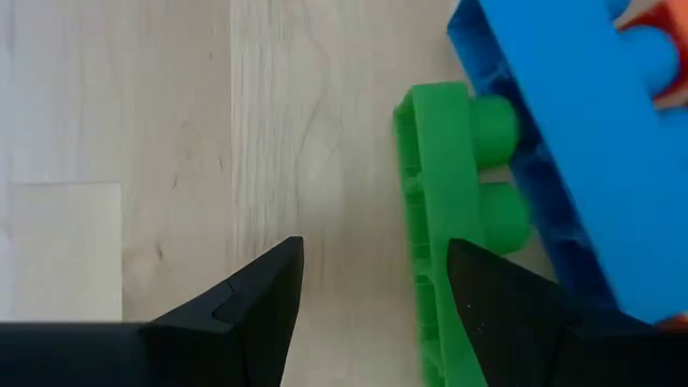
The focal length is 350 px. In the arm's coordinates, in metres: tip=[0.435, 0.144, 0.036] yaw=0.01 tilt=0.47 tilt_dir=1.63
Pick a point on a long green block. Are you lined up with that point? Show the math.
Long green block: at (436, 237)
Spot straight below the gripper: (374, 253)
Gap right in the image ≈ 0.018 m
Gap up in the image ≈ 0.007 m
Image right, in the arm's axes = (cos(yaw), sin(yaw)) = (cos(0.01), sin(0.01)) = (1.000, 0.010)
Image up, in the arm's axes = (-sin(yaw), cos(yaw)) = (-0.010, 1.000)
Move = gap right × image right + gap up × image up = 0.018 × (1.000, 0.010) + 0.007 × (-0.010, 1.000) = (0.018, 0.007) m
New position = tip + move = (0.435, 0.144) + (0.018, 0.007) = (0.453, 0.151) m
Length of the move = √(0.018² + 0.007²) = 0.019 m
Lined up (within 0.02 m)? 0.019 < 0.02, so yes
